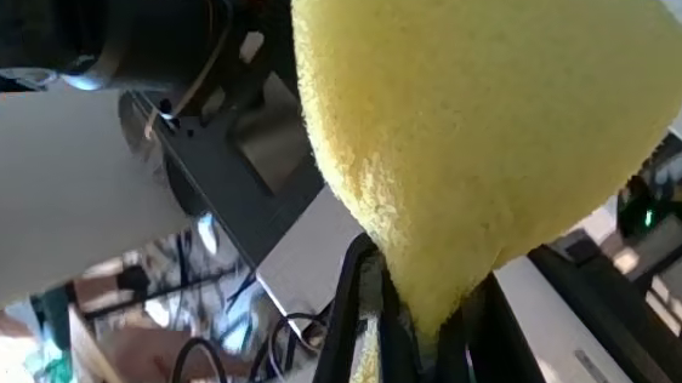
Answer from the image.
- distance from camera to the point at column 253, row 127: 50 centimetres
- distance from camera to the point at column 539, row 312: 38 centimetres
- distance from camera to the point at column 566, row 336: 38 centimetres
